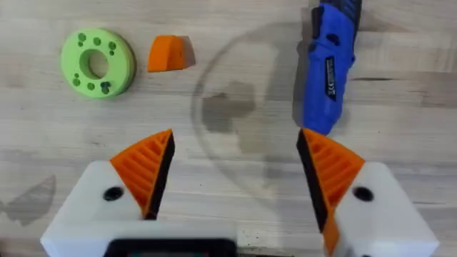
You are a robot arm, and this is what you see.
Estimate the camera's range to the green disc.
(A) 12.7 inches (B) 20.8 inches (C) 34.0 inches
(A) 12.7 inches

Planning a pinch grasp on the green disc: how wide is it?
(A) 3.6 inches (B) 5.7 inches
(A) 3.6 inches

